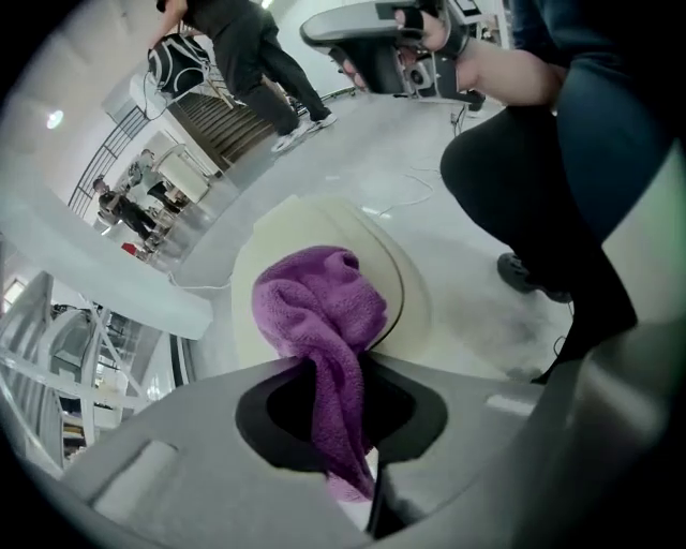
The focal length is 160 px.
(1) Now find how far the spot at (329, 145) is from the spot at (460, 309). I need it in inches. Round it. Return JSON.
Solution: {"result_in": 49}
(2) Does the spot at (329, 145) or the spot at (204, 364) sit farther from the camera? Return JSON.
Solution: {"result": "spot at (329, 145)"}
(3) At what distance from the camera does the spot at (460, 309) appear in inches? Round it. Return JSON.
Solution: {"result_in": 16}
(4) 20 inches: is the spot at (223, 362) farther than that from the camera? Return JSON.
Solution: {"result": true}
